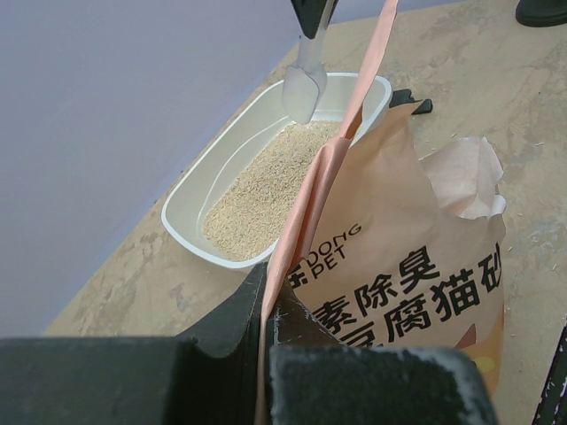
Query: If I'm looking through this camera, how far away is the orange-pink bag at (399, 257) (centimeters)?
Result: Around 17.8 cm
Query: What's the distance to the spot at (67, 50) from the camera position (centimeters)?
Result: Around 60.2 cm
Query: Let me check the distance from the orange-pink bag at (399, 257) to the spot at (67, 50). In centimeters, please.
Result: Around 69.0 cm
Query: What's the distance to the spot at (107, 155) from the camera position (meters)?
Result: Around 0.684 m
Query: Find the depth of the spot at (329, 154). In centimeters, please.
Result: Around 11.6 cm
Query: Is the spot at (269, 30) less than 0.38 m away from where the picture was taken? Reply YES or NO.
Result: NO
